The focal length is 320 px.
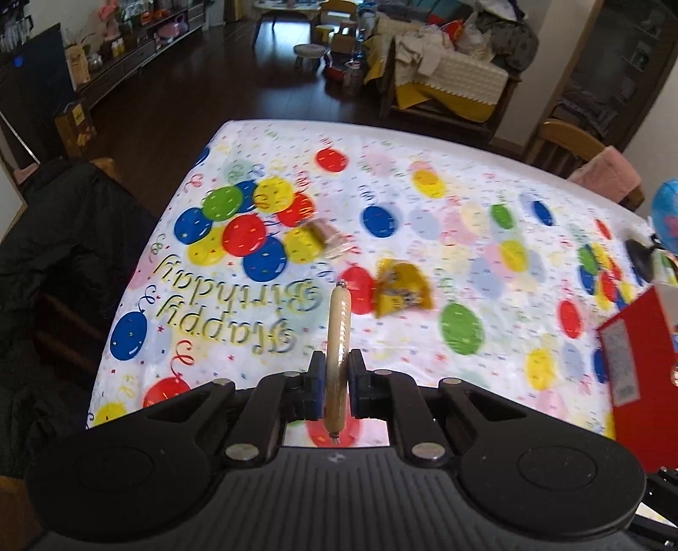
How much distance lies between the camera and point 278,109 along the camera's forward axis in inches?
69.79

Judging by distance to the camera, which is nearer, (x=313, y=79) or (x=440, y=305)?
(x=440, y=305)

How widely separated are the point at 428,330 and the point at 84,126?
221.4cm

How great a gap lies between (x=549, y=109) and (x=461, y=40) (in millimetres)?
788

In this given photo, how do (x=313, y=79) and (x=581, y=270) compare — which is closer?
(x=581, y=270)

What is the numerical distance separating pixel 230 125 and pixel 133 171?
4.402ft

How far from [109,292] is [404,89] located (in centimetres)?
187.6

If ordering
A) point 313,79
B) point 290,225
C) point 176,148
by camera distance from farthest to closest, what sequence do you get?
1. point 313,79
2. point 176,148
3. point 290,225

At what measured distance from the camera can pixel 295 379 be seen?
10.4 centimetres

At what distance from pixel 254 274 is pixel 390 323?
0.424 ft

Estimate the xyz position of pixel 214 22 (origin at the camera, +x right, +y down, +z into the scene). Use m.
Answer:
(-1.614, -3.445, 2.907)

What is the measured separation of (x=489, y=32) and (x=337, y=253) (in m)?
2.107

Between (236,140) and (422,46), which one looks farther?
(422,46)

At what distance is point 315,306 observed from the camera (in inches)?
10.74

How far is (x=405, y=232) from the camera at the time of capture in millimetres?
334

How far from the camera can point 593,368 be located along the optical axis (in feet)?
0.899

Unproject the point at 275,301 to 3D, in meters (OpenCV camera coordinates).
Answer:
(-0.052, 0.017, 0.270)

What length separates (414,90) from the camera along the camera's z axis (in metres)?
1.637

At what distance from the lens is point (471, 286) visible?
308mm

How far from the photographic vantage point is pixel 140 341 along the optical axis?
0.229m

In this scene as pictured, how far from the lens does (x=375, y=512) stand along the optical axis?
0.144 feet

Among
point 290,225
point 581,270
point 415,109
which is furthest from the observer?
point 415,109

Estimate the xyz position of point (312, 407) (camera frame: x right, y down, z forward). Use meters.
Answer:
(-0.008, 0.041, 0.098)
